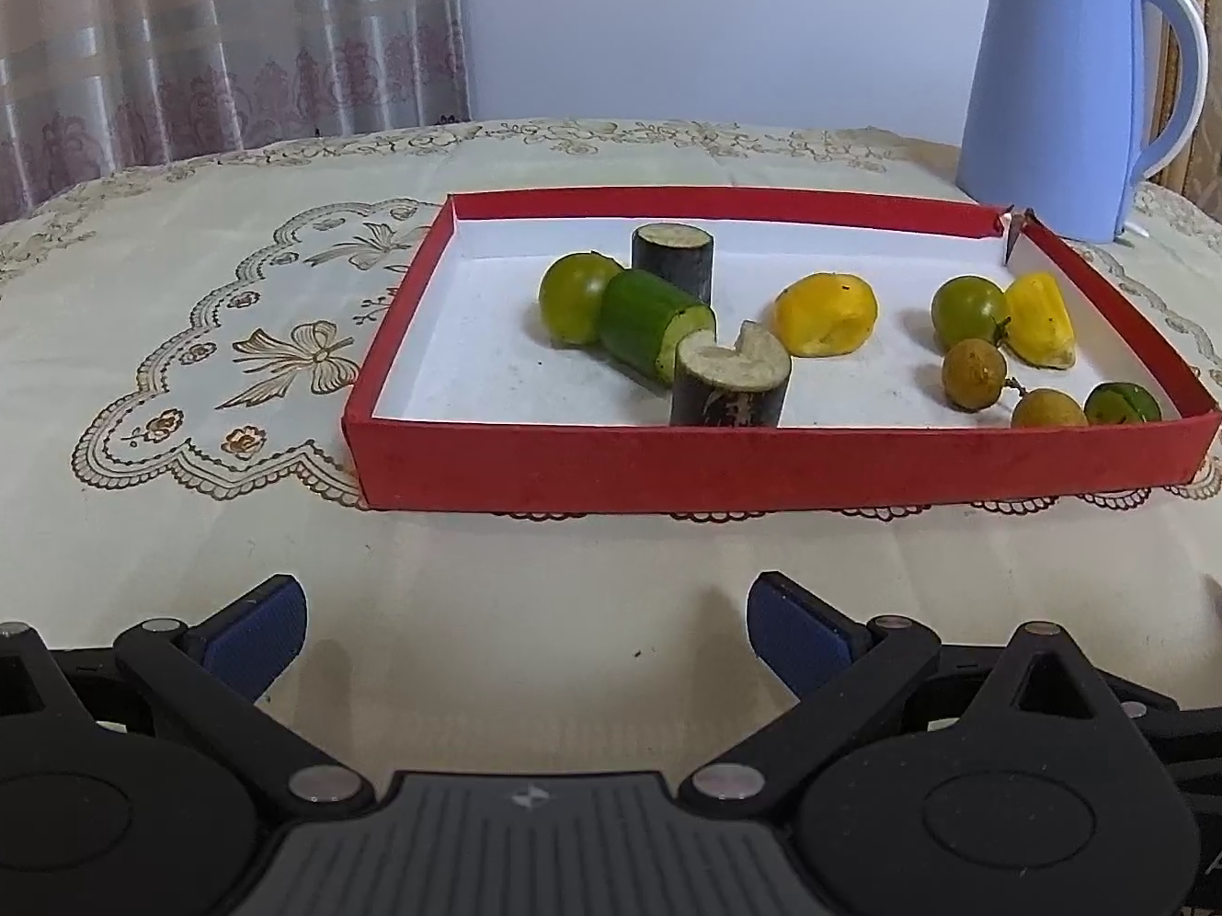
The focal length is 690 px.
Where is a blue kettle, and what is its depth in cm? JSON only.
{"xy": [1057, 105], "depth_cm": 34.8}
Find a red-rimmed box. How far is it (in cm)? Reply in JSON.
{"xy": [460, 429], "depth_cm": 18.0}
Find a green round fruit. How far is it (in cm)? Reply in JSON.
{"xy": [572, 287], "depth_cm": 24.9}
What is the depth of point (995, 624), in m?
0.150
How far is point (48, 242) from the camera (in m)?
0.471
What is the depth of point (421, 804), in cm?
5.7
